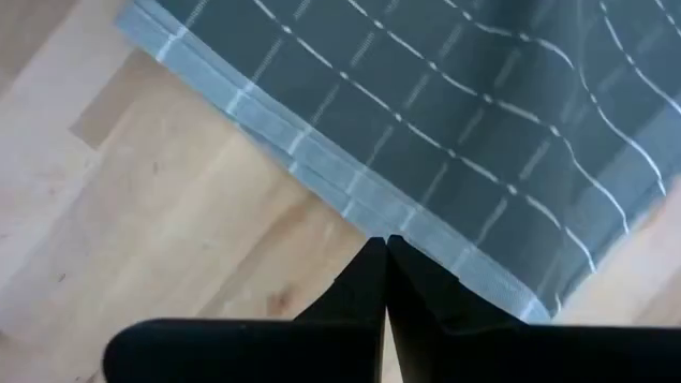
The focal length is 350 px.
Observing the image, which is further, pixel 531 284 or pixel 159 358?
pixel 531 284

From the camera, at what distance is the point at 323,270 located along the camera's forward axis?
19.1cm

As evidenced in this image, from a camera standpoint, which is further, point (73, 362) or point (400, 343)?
point (73, 362)

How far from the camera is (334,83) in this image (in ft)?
0.588

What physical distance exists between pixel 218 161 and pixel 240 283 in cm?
6.6

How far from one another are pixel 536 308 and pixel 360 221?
12.0cm

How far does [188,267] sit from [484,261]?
0.163 metres

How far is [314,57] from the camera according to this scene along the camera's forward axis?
0.176m

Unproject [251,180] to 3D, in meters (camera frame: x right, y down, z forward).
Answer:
(-0.046, -0.006, 0.180)

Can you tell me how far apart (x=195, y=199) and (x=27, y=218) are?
0.079 metres

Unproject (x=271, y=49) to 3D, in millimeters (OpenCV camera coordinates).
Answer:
(-34, -70, 173)

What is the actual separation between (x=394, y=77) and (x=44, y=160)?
0.176 m

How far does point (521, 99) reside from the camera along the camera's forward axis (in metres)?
0.188

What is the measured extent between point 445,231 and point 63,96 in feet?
0.669

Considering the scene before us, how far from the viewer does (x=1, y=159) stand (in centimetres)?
16.3

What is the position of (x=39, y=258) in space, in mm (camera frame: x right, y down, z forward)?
(-149, 33, 170)

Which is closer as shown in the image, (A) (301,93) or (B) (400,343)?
(B) (400,343)

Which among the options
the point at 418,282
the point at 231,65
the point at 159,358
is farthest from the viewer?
the point at 231,65

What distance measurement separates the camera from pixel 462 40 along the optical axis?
0.185 m

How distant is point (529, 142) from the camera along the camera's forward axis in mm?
191

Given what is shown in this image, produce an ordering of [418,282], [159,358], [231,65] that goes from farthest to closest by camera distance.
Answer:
[231,65] → [418,282] → [159,358]

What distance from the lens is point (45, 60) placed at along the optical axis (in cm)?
16.0

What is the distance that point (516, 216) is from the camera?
0.195m
